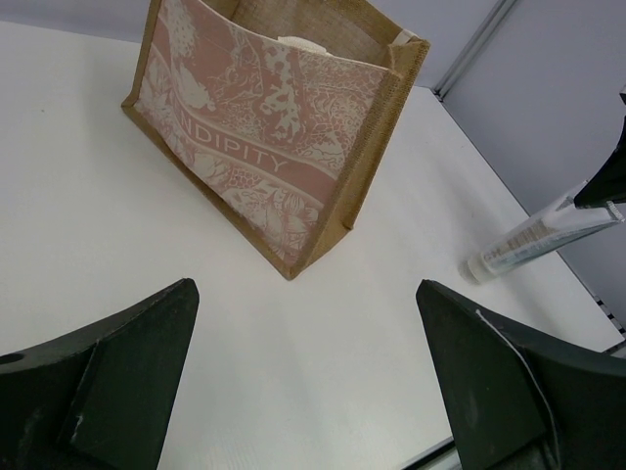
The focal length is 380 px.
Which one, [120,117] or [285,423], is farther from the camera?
[120,117]

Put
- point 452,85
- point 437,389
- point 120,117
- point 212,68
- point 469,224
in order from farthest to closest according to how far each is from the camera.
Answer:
1. point 452,85
2. point 469,224
3. point 120,117
4. point 437,389
5. point 212,68

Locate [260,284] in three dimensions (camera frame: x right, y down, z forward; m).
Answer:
(-0.063, 0.054, 0.451)

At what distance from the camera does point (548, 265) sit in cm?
72.3

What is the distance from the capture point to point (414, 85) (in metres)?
1.007

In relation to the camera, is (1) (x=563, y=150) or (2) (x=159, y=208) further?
(1) (x=563, y=150)

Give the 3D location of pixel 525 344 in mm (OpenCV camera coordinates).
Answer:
(46, 23, 83)

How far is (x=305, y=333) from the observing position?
43.7 centimetres

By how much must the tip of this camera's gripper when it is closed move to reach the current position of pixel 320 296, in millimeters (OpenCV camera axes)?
(9, 52, 326)

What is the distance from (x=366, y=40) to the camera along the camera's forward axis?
20.07 inches

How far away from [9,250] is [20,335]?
0.089 metres

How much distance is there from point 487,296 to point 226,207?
1.393ft

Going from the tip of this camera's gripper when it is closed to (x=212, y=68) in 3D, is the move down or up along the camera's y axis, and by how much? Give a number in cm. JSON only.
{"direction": "up", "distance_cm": 18.2}

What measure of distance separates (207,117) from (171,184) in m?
0.123

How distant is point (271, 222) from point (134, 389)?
0.358 m

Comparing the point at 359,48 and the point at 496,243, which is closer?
the point at 359,48

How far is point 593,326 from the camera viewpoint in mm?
669

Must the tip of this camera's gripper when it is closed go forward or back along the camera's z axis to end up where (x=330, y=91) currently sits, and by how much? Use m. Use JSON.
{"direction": "forward", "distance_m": 0.176}

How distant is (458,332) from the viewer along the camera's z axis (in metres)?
0.109

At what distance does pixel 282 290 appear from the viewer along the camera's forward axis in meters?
0.458

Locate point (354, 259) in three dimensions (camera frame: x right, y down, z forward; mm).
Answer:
(56, 30, 534)

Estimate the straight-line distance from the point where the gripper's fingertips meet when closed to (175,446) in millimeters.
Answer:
263

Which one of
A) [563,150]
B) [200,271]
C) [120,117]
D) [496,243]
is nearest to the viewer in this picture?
[200,271]

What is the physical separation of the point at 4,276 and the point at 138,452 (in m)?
0.344

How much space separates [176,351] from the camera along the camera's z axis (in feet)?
0.411

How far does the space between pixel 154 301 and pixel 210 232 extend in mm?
361

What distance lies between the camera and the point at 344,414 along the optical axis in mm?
399
